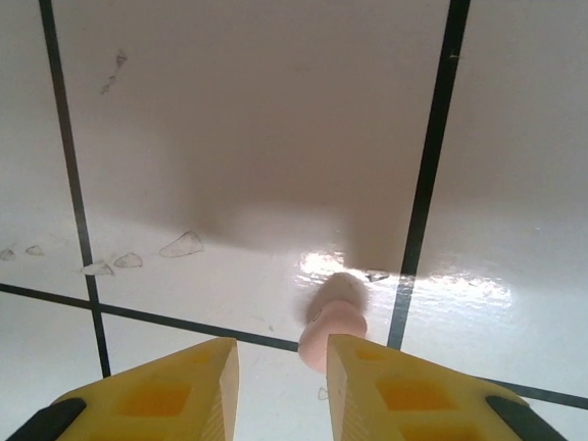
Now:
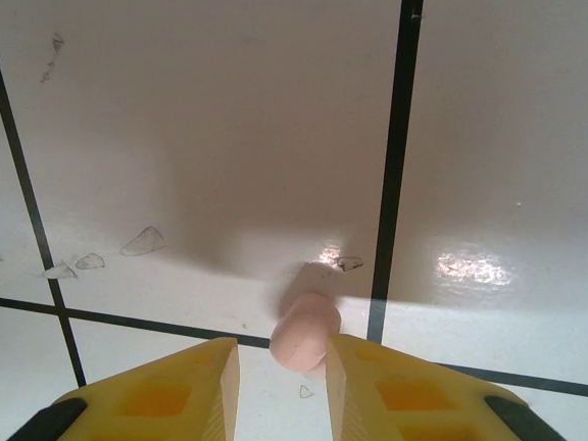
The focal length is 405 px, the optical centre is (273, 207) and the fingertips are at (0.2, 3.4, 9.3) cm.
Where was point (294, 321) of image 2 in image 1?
[323, 326]
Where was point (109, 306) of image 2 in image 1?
[142, 304]
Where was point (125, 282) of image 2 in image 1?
[160, 281]
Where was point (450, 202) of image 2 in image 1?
[474, 223]
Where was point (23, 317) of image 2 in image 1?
[57, 310]
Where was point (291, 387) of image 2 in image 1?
[311, 389]
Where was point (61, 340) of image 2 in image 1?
[92, 334]
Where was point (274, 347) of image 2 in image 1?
[302, 351]
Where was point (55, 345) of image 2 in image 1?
[85, 339]
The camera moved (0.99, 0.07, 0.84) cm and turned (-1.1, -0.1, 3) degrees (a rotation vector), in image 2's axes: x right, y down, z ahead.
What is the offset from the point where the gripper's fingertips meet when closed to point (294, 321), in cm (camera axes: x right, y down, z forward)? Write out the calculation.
Match in image 1: (323, 326)
Lens distortion: small
Corrected for the turn = (323, 326) rotated by (1.1, 0.1, -3) degrees = (329, 315)
Parallax in x = 329 - 294 = 35 px
Pixels from centre = 329 - 273 = 56 px
Depth = (focal length * move right - pixels from centre * move ahead) / parallax = (405 * 0.99 - 56 * 0.84) / 35 = (400.95 - 47.04) / 35 = 353.91 / 35 = 10.1 cm
Right of the camera = (x - centre x) * depth / focal length = (294 - 273) * 10.1 / 405 = 0.5 cm
Down from the camera = (y - centre y) * depth / focal length = (321 - 207) * 10.1 / 405 = 2.8 cm
Offset = (right, down, depth) - fingertips = (0.5, 2.8, 10.1) - (0.2, 3.4, 9.3) = (0.3, -0.6, 0.8) cm
Between the fingers? maybe
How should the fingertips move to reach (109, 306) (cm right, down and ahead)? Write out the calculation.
Match in image 1: (142, 304)
Lens distortion: small
Corrected for the turn = (142, 304) rotated by (1.1, 0.1, -3) degrees = (148, 302)
Parallax in x = 148 - 109 = 39 px
Pixels from centre = 148 - 273 = -125 px
Depth = (focal length * move right - pixels from centre * move ahead) / parallax = (405 * 0.99 - (-125) * 0.84) / 39 = (400.95 - (-105)) / 39 = 505.95 / 39 = 13.0 cm
Right of the camera = (x - centre x) * depth / focal length = (109 - 273) * 13.0 / 405 = -5.3 cm
Down from the camera = (y - centre y) * depth / focal length = (306 - 207) * 13.0 / 405 = 3.2 cm
Offset = (right, down, depth) - fingertips = (-5.3, 3.2, 13.0) - (0.2, 3.4, 9.3) = (-5.5, -0.2, 3.7) cm
Between the fingers? no
